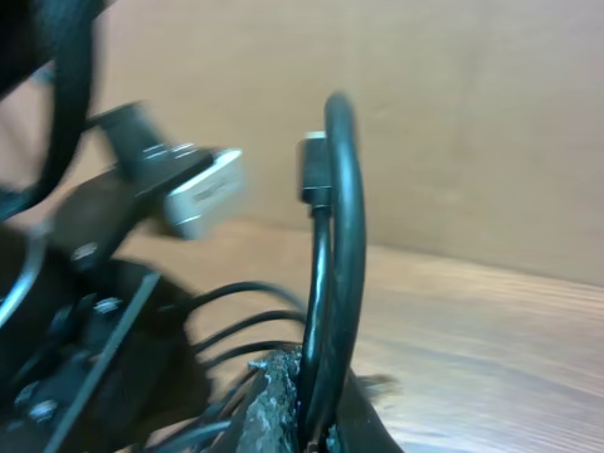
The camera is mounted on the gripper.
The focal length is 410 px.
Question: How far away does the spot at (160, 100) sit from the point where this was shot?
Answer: About 62.8 cm from the camera.

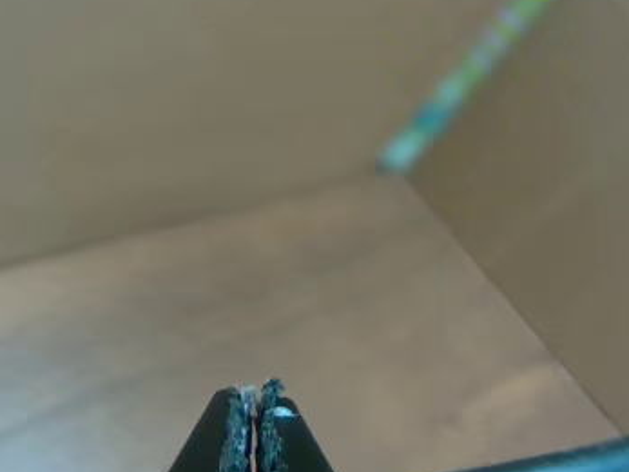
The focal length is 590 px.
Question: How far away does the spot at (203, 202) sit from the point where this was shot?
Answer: About 71.9 cm from the camera.

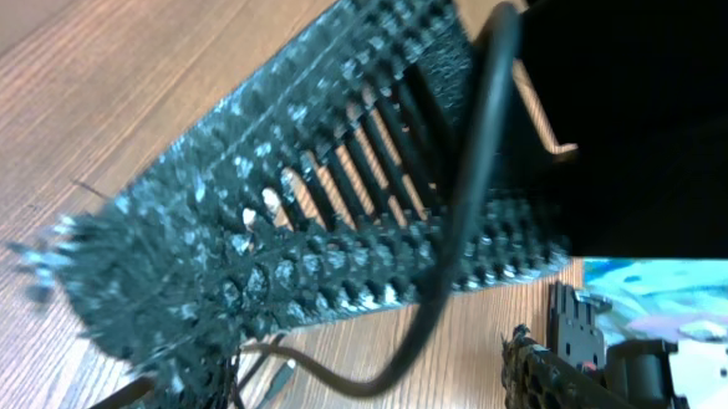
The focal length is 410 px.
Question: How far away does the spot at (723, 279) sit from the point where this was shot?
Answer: About 108.1 cm from the camera.

